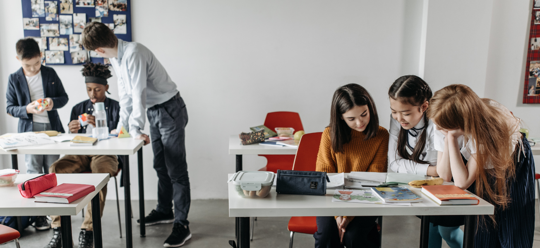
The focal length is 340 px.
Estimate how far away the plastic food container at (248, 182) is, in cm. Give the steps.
Opposite edges: (228, 181), (273, 182)
Actual size: about 17.5 cm
Apparent size = sqrt((273 - 228)^2 + (182 - 181)^2) = 45 px
Depth = focal length * actual size / apparent size = 340 * 17.5 / 45 = 132.2 cm
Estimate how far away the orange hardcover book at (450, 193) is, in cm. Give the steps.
Opposite edges: (421, 186), (479, 201)
Actual size: about 22.6 cm
Apparent size = sqrt((479 - 421)^2 + (201 - 186)^2) = 60 px
Depth = focal length * actual size / apparent size = 340 * 22.6 / 60 = 128.1 cm
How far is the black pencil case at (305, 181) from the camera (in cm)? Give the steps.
Opposite edges: (276, 181), (326, 183)
Actual size: about 20.2 cm
Apparent size = sqrt((326 - 276)^2 + (183 - 181)^2) = 50 px
Depth = focal length * actual size / apparent size = 340 * 20.2 / 50 = 137.4 cm
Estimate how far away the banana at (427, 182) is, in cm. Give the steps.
Opposite edges: (409, 185), (443, 180)
Actual size: about 15.0 cm
Apparent size = sqrt((443 - 409)^2 + (185 - 180)^2) = 34 px
Depth = focal length * actual size / apparent size = 340 * 15.0 / 34 = 150.0 cm
